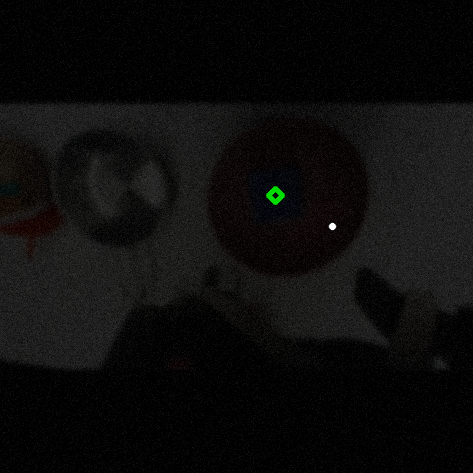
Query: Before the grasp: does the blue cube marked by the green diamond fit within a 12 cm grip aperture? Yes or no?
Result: yes
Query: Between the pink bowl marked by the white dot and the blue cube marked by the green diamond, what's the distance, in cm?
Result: 8.3
